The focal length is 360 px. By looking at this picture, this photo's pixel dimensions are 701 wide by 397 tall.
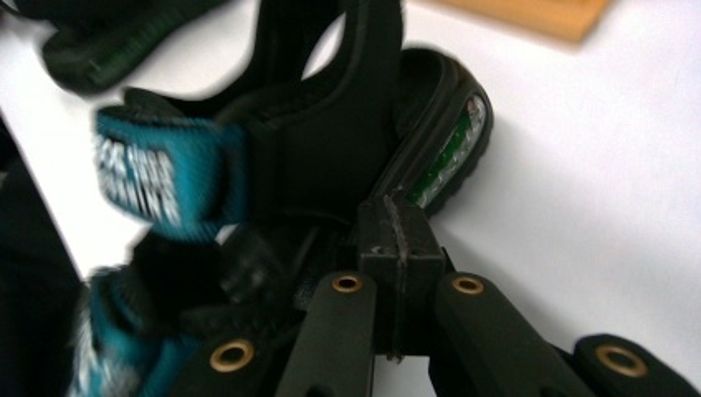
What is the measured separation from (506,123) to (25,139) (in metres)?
0.340

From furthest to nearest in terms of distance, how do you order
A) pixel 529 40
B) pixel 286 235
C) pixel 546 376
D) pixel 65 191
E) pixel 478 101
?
pixel 65 191 → pixel 529 40 → pixel 478 101 → pixel 286 235 → pixel 546 376

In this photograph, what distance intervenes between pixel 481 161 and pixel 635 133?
63 mm

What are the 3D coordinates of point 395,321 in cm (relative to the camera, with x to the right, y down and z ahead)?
(1.0, 2.7, 7.7)

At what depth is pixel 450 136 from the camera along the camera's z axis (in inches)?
4.82

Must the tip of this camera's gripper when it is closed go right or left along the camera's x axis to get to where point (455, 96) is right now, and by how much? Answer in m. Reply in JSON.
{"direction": "right", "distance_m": 0.026}

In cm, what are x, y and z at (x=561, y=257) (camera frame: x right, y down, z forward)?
(8.0, 2.2, 13.6)

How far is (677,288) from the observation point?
12.1 centimetres

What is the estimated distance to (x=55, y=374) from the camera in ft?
0.878

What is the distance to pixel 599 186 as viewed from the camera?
14.4 centimetres

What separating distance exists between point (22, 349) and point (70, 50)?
0.719 feet

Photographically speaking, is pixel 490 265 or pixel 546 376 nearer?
pixel 546 376

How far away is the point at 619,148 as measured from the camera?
0.149 m

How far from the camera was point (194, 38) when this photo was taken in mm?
282

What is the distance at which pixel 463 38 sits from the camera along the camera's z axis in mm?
202

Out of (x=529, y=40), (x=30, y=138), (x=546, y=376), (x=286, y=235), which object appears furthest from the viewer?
(x=30, y=138)

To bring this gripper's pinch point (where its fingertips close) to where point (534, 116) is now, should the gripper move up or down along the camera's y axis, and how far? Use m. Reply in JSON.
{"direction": "up", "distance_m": 0.045}

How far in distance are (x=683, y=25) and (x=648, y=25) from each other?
1.3 centimetres

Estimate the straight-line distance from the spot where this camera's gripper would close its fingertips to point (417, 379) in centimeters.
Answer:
5.3

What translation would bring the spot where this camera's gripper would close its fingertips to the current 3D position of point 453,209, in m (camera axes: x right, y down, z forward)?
(0.036, -0.002, 0.044)

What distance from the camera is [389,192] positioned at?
114 millimetres

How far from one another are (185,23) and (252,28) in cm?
5.4

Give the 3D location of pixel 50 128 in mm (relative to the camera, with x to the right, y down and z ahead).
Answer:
(-230, -54, 274)

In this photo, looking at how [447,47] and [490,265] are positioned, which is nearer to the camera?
[490,265]

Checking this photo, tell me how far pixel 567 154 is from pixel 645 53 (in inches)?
2.65

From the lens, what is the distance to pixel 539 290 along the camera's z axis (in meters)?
0.133

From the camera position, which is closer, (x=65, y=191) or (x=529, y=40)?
(x=529, y=40)
